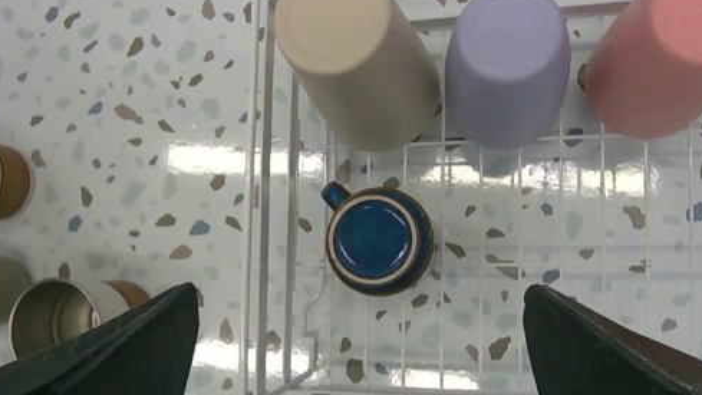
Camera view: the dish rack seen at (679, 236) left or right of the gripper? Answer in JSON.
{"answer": "right"}
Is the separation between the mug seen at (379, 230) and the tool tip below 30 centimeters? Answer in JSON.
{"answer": true}
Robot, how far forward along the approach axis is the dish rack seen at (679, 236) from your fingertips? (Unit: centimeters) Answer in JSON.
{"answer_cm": 17.1}
